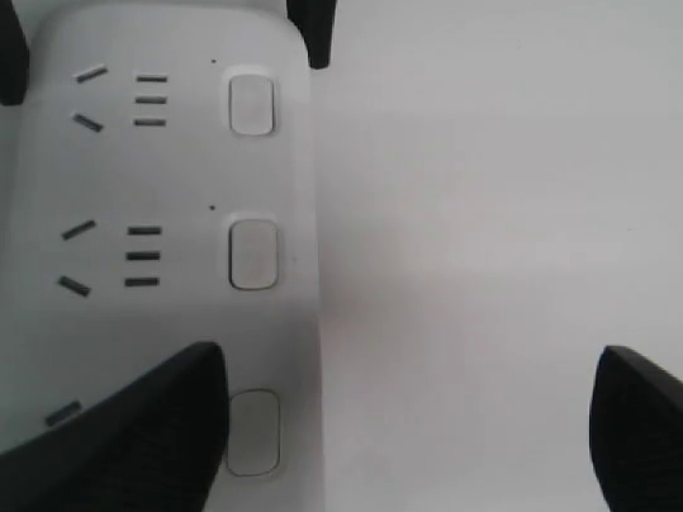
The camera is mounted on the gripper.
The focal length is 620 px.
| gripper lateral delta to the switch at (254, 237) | Left by 4 cm. |
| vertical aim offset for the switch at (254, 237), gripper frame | Up by 2 cm. |
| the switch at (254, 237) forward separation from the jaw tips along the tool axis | 5 cm. |
